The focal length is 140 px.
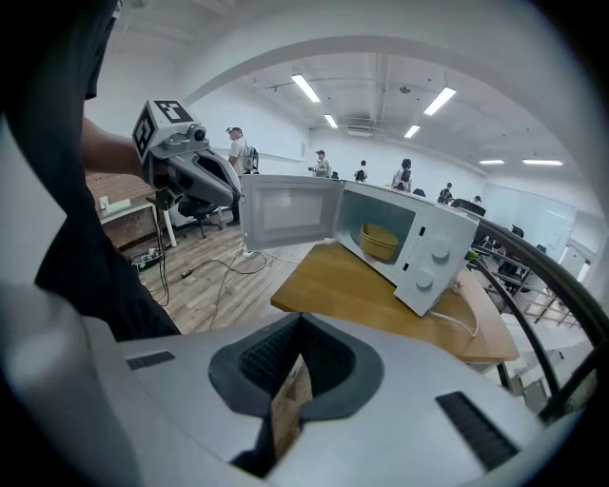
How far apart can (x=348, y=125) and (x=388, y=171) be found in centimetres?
236.3

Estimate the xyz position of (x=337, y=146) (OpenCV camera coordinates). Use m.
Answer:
(1.299, -3.920, 5.152)

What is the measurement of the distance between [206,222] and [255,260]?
5.163 feet

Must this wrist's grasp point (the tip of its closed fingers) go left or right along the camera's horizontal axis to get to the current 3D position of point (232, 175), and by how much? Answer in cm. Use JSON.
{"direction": "left", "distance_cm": 10.1}

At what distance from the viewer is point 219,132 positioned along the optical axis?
7.567 feet

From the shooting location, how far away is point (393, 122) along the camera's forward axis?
3.583m

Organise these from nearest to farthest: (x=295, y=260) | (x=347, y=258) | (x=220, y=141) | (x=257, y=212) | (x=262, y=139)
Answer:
(x=257, y=212) → (x=347, y=258) → (x=295, y=260) → (x=220, y=141) → (x=262, y=139)

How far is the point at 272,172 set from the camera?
4205 millimetres

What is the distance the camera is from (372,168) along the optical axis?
487.0 centimetres

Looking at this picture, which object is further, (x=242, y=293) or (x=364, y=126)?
(x=364, y=126)

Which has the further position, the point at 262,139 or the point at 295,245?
the point at 262,139

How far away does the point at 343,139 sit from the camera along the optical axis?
499.8cm

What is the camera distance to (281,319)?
3.79 inches

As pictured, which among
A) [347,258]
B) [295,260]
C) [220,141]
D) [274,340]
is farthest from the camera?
[220,141]

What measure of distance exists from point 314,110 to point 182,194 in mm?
5858

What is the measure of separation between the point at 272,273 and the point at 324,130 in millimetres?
6308

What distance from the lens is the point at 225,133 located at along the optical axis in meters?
2.446

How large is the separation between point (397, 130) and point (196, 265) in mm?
6888

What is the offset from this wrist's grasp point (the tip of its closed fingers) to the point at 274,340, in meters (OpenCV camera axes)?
(-0.012, 0.006, -0.031)

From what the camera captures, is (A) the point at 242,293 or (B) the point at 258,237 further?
(A) the point at 242,293

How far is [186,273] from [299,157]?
5403 millimetres

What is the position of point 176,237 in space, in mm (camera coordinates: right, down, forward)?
(-2185, -80, 1955)

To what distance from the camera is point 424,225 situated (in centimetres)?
28.2

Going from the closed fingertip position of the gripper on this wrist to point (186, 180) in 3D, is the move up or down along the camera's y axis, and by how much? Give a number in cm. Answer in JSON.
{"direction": "up", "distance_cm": 13.3}

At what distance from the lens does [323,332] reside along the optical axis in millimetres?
80

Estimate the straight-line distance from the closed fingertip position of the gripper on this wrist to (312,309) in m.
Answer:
0.232

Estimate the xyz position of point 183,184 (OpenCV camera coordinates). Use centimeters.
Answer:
(-16.1, -7.7, 14.8)
